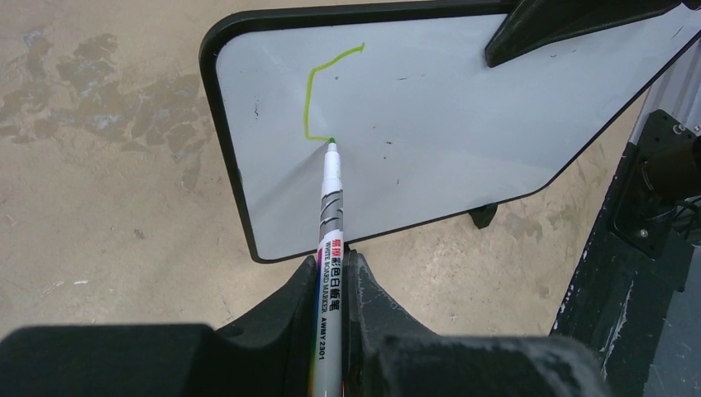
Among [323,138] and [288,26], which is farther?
[323,138]

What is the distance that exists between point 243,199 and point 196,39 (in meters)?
0.237

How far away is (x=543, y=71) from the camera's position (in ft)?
0.655

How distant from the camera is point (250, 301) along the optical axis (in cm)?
30.1

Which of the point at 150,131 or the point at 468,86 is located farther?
the point at 150,131

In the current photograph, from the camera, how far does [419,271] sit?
0.343 metres

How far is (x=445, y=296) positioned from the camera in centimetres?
34.3

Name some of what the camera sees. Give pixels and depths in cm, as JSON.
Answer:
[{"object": "white-and-silver whiteboard marker", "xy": [331, 224], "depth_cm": 14.4}]

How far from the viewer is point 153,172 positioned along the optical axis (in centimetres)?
30.9

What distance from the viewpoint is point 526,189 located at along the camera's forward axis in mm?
333

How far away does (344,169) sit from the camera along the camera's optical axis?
0.212m

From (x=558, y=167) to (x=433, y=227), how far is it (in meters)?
0.124

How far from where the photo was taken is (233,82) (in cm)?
13.9

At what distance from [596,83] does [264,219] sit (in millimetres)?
230

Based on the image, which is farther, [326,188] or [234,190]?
[234,190]

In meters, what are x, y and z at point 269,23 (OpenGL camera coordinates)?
(-0.031, 0.063, -0.125)

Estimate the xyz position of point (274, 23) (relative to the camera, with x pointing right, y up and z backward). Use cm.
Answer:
(-2.9, 6.3, -12.6)

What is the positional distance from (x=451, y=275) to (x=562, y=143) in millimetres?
154
